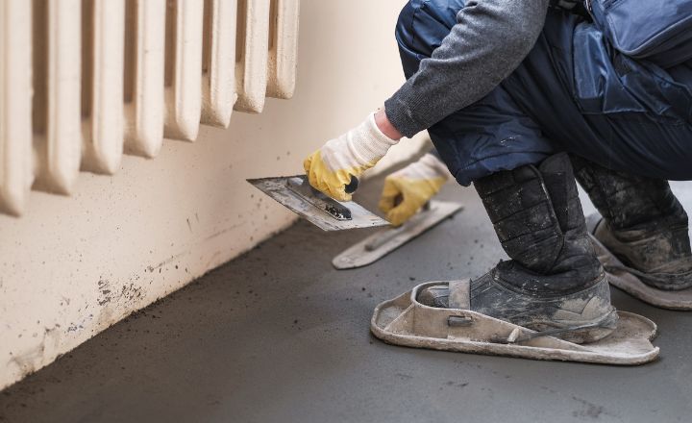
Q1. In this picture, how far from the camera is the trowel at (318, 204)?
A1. The depth is 2.25 m.

